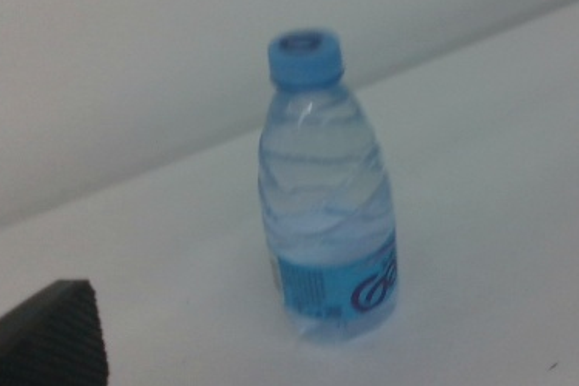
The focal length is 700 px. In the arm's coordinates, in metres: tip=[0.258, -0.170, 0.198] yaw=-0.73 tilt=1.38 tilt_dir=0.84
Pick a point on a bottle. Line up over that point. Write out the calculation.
Bottle: pixel (331, 209)
Going straight down, the gripper lands: below the picture
Error right in the picture ≈ -0.018 m
Error up in the picture ≈ 0.168 m
Picture right, in the arm's axes = (cos(yaw), sin(yaw)) = (cos(-0.73), sin(-0.73)) = (0.745, -0.667)
Picture up, in the arm's axes = (-sin(yaw), cos(yaw)) = (0.667, 0.745)
Move = error right × picture right + error up × picture up = -0.018 × (0.745, -0.667) + 0.168 × (0.667, 0.745) = (0.099, 0.137) m
Goal = tip + move = (0.258, -0.170) + (0.099, 0.137) = (0.357, -0.033) m
Length of the move = √(0.099² + 0.137²) = 0.169 m
Lined up already (within 0.02 m)? 0.169 ≥ 0.02, so no
